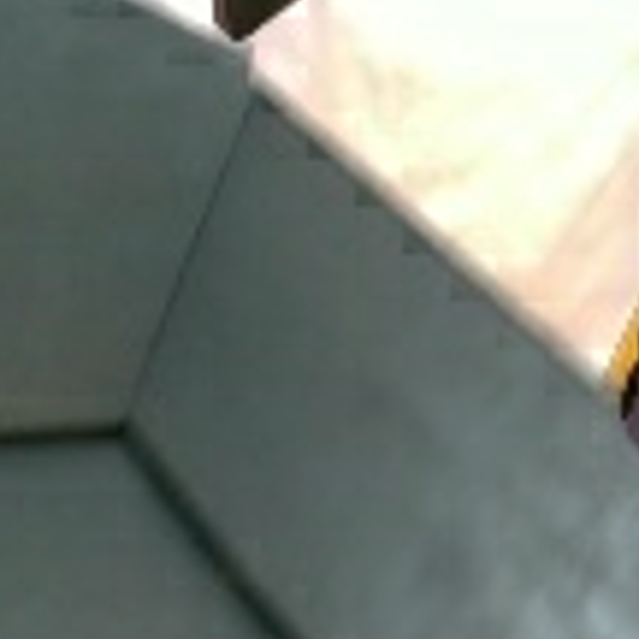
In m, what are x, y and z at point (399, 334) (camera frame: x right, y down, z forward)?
(0.048, 0.007, 0.551)

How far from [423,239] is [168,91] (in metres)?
0.176

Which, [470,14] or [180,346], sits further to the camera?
[470,14]

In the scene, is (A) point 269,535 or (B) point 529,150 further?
(B) point 529,150

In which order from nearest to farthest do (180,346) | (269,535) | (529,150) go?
(269,535)
(180,346)
(529,150)

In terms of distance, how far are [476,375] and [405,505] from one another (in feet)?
0.250

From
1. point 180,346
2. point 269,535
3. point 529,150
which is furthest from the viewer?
point 529,150

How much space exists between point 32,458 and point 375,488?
0.181 meters

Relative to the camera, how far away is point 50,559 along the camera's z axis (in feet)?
1.442

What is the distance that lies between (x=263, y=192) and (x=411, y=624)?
247 mm

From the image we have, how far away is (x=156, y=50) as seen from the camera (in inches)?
23.47

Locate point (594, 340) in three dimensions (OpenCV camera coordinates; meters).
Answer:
(0.187, 0.011, 0.617)

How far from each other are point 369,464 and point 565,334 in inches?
7.46

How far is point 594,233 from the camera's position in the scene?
0.617m

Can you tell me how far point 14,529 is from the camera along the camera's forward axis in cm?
44.3

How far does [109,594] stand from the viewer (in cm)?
44.3

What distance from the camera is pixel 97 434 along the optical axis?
1.756 feet

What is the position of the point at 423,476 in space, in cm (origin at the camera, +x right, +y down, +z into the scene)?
(5.7, 6.5, 50.4)

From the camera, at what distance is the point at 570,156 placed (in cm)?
62.6

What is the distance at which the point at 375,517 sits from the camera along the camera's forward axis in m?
0.496

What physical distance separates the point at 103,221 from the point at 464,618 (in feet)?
0.872

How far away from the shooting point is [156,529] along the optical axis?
0.502m

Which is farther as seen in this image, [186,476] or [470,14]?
[470,14]
